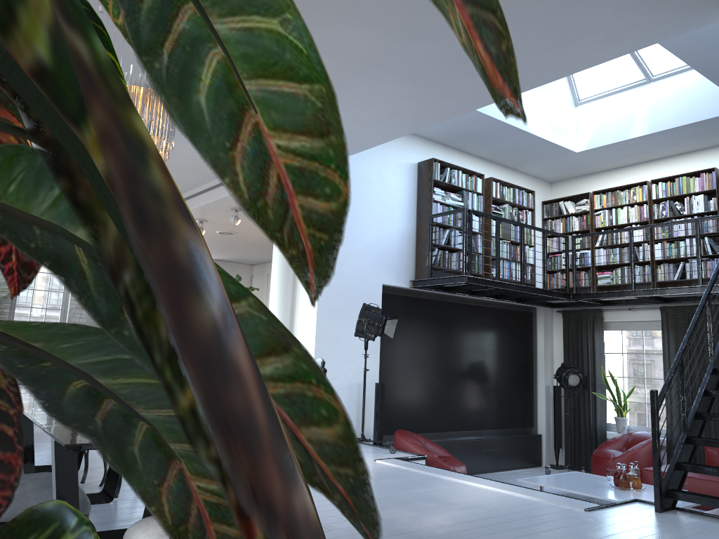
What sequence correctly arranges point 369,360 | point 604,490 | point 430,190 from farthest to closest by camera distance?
point 430,190 → point 369,360 → point 604,490

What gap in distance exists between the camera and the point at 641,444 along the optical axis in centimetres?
789

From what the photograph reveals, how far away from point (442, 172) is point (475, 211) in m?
1.01

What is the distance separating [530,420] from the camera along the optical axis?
9.52m

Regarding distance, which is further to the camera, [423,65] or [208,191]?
[208,191]

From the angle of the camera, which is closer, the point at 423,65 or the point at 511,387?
the point at 423,65

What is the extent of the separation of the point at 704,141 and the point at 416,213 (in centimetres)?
394

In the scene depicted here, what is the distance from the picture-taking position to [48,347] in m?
0.82

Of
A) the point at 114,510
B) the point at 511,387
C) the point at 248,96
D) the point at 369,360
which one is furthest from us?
the point at 511,387

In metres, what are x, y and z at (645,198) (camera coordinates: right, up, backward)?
(4.05, 0.66, -8.82)

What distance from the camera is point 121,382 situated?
0.91m

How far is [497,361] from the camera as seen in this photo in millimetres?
9198

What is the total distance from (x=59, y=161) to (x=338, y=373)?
712 cm

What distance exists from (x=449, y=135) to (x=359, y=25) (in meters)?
4.19

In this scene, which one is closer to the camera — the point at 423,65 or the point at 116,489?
the point at 116,489

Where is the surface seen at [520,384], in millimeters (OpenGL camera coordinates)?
(2453, -2138, -9473)

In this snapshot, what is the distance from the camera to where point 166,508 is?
104 centimetres

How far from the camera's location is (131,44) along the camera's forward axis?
2.86ft

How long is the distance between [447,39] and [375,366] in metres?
4.26

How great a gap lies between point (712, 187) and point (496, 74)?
8807 millimetres

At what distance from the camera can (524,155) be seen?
912cm

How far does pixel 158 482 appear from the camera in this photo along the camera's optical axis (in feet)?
3.41

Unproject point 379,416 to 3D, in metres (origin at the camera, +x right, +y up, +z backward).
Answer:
(0.23, -2.00, -7.24)
